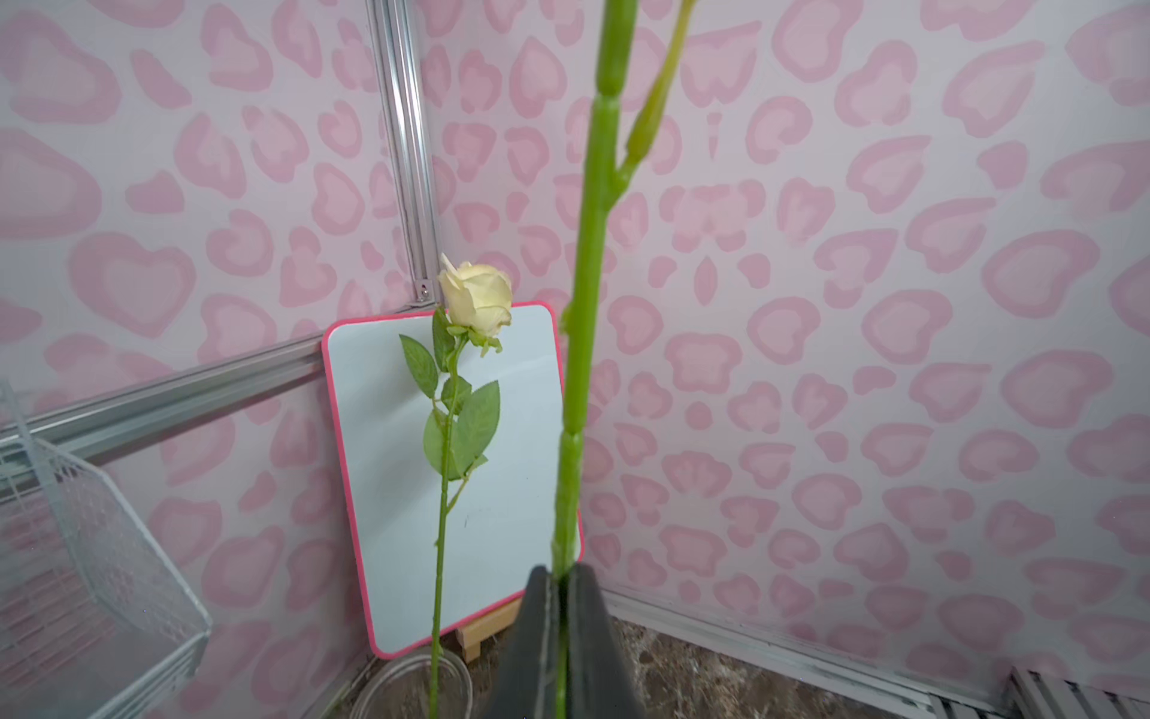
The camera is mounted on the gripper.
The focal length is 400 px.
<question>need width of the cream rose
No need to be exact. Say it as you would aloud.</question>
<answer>Six centimetres.</answer>
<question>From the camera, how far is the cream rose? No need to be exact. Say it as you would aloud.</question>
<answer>Thirty-two centimetres.</answer>
